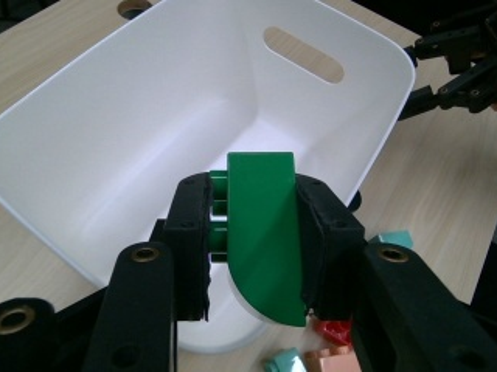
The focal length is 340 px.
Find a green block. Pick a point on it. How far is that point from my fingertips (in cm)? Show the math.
Where the fingertips would meet: at (250, 208), depth ≈ 11.4 cm
Green block: at (264, 233), depth ≈ 9.4 cm
Forward = object depth − fingertip depth = 9.4 − 11.4 = -2.0 cm
Right of the fingertips ≈ 0.2 cm
Down from the fingertips ≈ 0.6 cm
Total distance = √(forward² + right² + down²) = √((-2.0)² + 0.2² + 0.6²) = 2.1 cm
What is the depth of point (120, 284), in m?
0.06
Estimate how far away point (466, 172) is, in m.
0.39
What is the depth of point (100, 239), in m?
0.30
